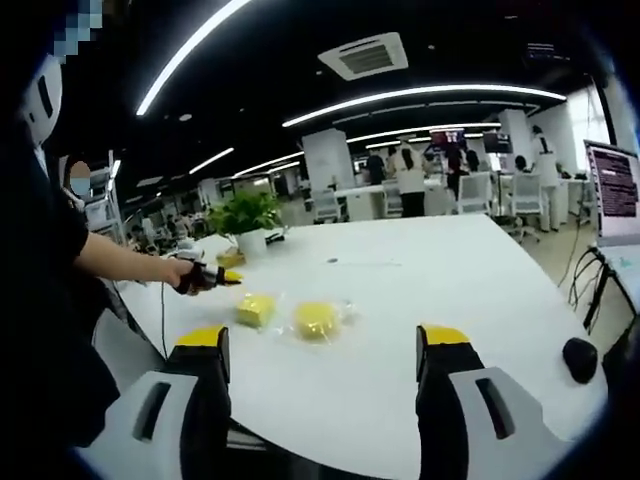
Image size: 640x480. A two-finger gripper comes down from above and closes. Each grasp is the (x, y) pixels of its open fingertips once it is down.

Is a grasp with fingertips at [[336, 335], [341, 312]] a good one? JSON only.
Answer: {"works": false, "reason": "slips"}

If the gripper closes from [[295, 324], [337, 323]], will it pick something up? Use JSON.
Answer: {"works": true}

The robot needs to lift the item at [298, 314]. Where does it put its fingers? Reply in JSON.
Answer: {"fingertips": [[296, 324], [338, 320]]}

